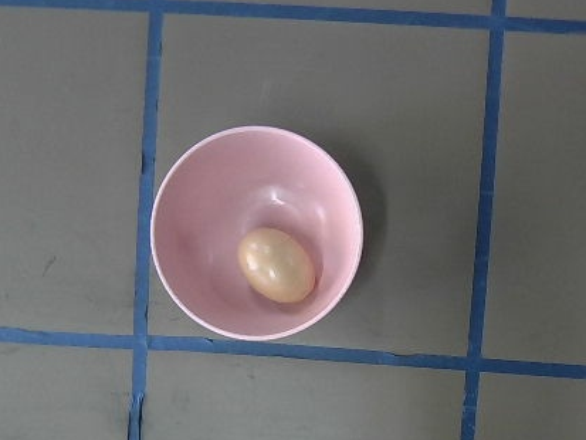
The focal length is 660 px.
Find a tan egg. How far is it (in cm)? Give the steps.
Position in the image: (277, 267)
Endpoints: (246, 236), (306, 295)
Span in pixels = √((306 − 246)² + (295 − 236)²) = 84 px
Real span ≈ 5.6 cm
Depth = focal length × real span ÷ span in pixels = 660 × 5.6 ÷ 84 = 44.0 cm
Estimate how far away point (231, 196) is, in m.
0.454
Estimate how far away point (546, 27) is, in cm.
45.3
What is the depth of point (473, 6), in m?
0.455
